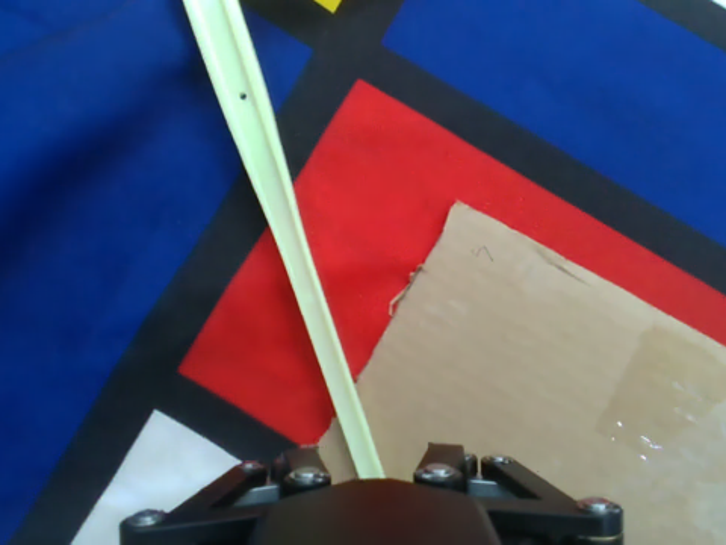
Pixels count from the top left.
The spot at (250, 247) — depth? 33.8 centimeters
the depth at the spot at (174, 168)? 34.1 centimeters
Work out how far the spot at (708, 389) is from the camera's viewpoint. 32.0 centimeters
